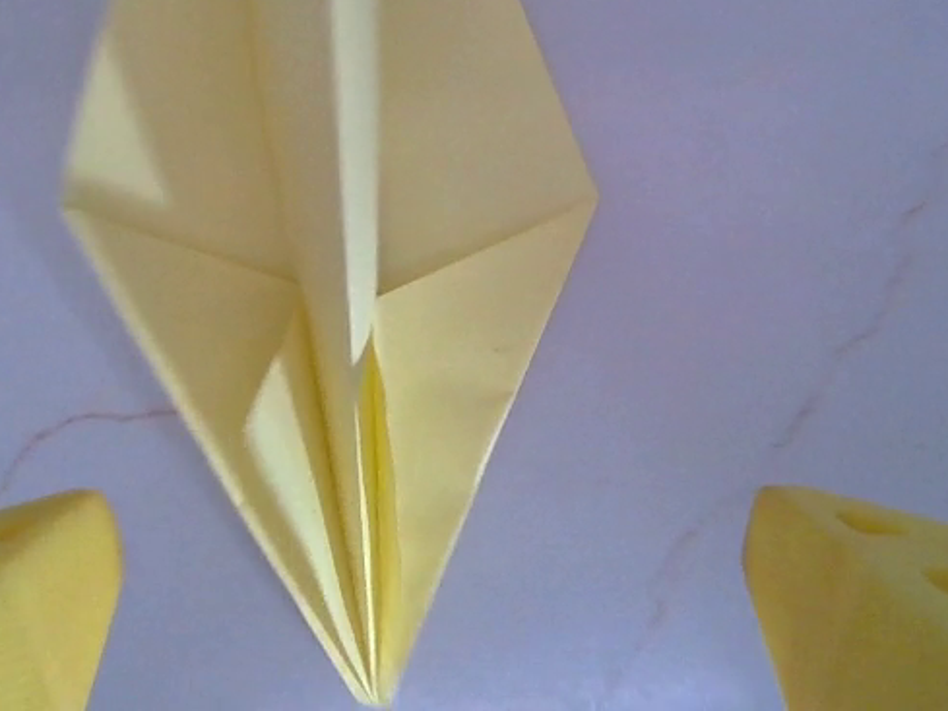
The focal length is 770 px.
(1) The paper near column 328, row 192 within 4 cm of the fingers' ends? True or false?
Solution: false
